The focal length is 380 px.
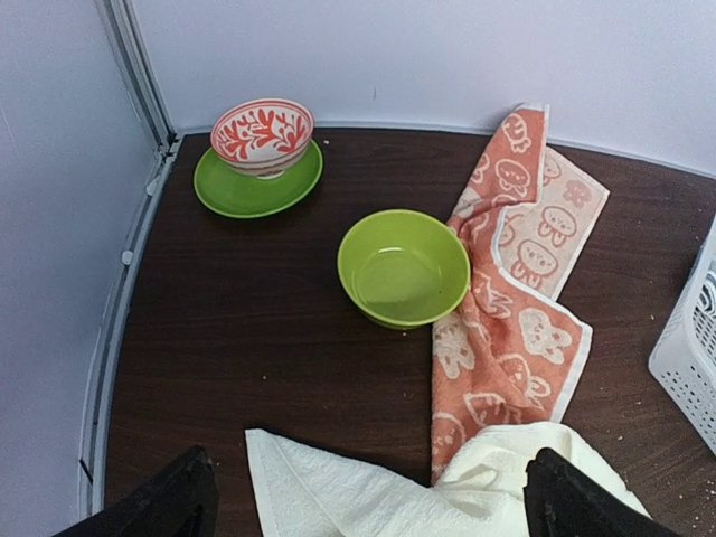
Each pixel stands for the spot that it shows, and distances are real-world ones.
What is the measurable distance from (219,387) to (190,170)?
0.910 ft

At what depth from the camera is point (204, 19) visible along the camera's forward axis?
0.346 m

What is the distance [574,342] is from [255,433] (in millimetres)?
311

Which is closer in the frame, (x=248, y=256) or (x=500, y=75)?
(x=248, y=256)

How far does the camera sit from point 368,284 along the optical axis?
34.5 centimetres

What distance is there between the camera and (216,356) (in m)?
0.316

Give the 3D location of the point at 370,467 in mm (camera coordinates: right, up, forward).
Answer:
(3, -143, 264)

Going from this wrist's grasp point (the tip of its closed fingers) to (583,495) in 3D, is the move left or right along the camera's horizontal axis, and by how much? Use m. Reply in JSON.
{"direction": "right", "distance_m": 0.046}

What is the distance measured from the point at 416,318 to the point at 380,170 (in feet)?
0.663

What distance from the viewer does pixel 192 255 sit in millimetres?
365

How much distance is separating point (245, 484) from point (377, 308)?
191mm

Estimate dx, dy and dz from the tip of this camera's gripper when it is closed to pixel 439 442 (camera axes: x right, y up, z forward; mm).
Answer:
(57, -79, 190)

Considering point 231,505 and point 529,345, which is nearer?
point 231,505

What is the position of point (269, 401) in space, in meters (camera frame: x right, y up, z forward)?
(-0.083, -0.103, 0.301)

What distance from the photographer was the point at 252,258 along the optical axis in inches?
14.47

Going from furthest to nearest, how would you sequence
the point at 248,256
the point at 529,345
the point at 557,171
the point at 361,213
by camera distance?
the point at 557,171
the point at 361,213
the point at 248,256
the point at 529,345

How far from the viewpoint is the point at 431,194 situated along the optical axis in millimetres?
424

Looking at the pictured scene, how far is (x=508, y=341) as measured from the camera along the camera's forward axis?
32.2cm

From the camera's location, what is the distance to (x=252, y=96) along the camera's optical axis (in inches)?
17.78

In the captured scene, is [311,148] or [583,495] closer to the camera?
[583,495]

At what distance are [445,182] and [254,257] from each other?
0.237 meters

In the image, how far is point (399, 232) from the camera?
0.352 metres

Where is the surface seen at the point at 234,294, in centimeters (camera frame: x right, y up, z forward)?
(-12.8, -1.5, 34.7)

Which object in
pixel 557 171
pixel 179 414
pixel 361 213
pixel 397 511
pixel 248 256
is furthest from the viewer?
pixel 557 171

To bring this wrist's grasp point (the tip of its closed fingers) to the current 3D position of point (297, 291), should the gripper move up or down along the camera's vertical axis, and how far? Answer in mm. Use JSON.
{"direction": "up", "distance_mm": 42}

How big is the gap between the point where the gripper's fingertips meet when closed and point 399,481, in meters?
0.185
